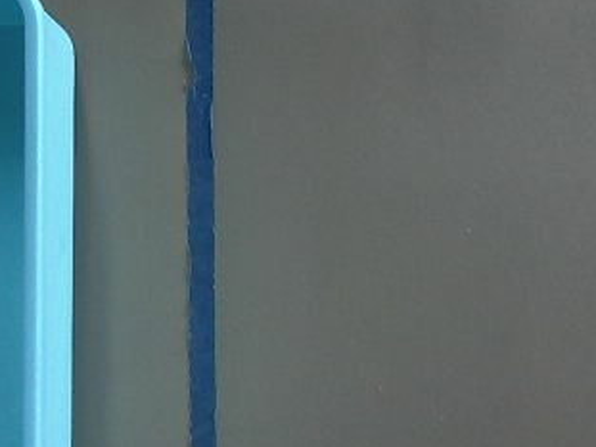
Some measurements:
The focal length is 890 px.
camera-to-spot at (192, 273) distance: 33.6 cm
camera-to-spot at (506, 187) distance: 33.9 cm
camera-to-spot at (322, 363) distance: 34.6 cm
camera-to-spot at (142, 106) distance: 32.4 cm
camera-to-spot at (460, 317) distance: 34.6 cm
